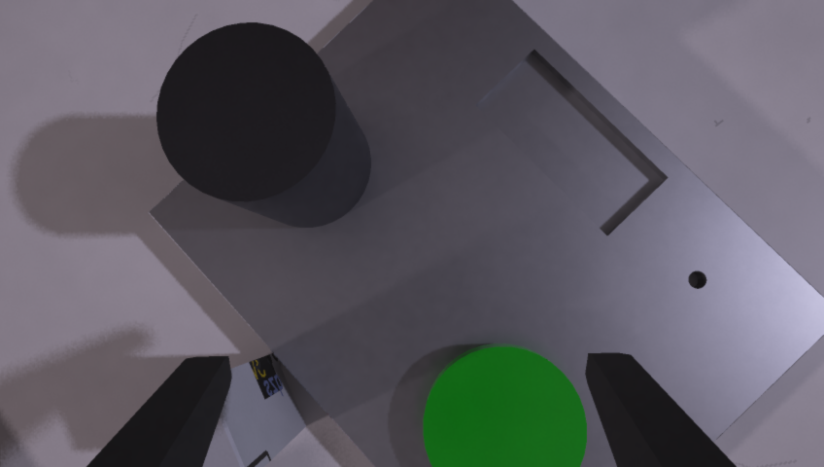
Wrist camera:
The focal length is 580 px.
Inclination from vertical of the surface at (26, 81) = 90°
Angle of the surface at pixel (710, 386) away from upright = 90°
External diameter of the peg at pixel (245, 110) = 2 inches
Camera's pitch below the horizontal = 84°
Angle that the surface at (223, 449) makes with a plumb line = 90°
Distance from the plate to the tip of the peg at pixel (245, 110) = 3 inches
